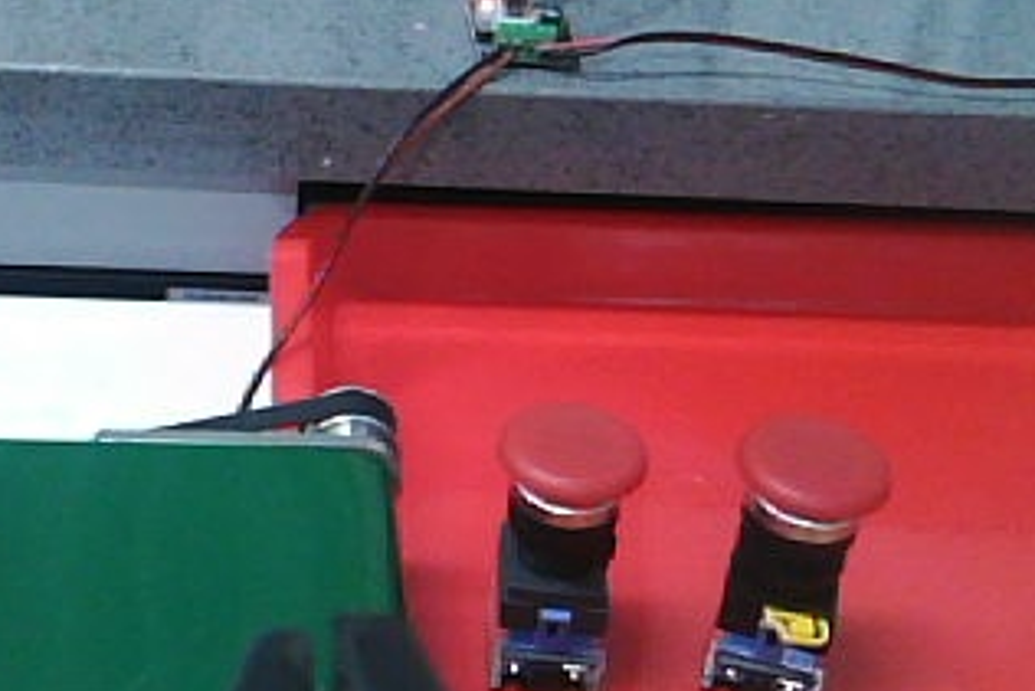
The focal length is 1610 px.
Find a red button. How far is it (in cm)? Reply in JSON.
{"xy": [574, 456], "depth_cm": 41.0}
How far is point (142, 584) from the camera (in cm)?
37.6
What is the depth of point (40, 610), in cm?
36.7
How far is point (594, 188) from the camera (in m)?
0.567
